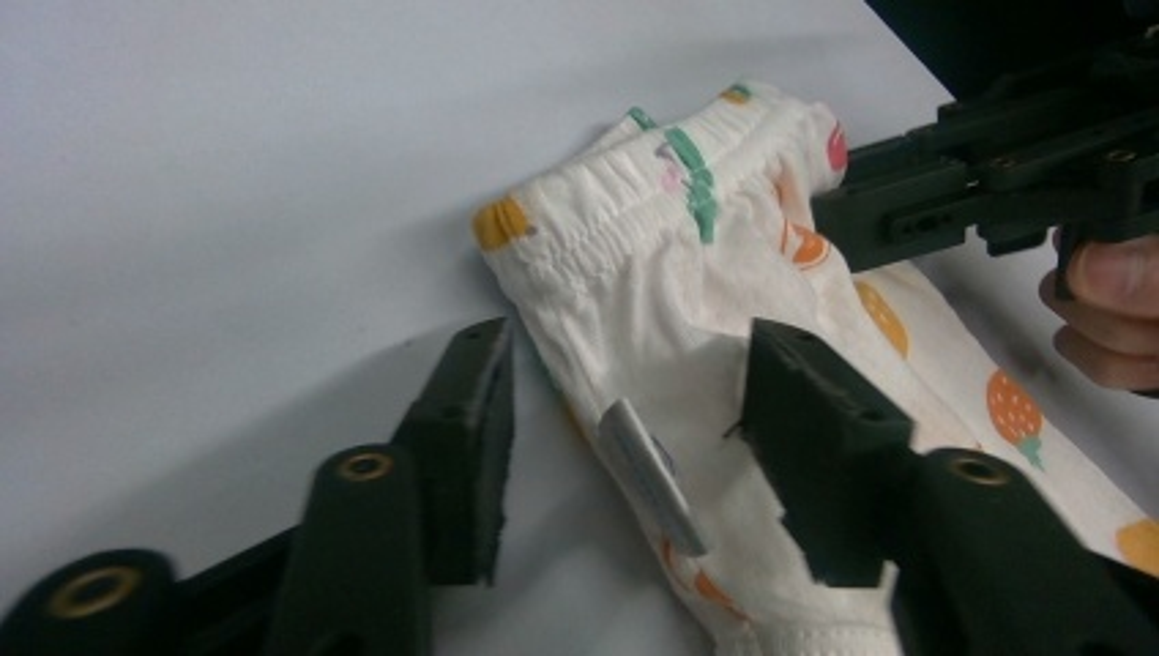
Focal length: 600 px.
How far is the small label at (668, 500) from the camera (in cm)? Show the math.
Real size ≈ 2.4 cm
Opposite edges: (605, 416), (706, 551)
Size in pixels = √((706 − 605)² + (551 − 416)²) = 169 px
Depth = focal length × real size ÷ size in pixels = 600 × 2.4 ÷ 169 = 8.5 cm
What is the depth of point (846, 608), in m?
0.08
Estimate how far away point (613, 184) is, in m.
0.10
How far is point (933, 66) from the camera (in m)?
0.39
